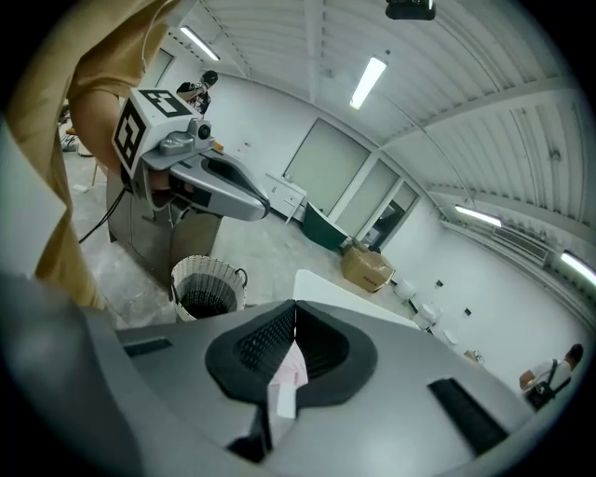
1. Give the pixel coordinates of the basket.
(208, 289)
2. The spot at (320, 261) is it farther from camera than the spot at (325, 276)?
Yes.
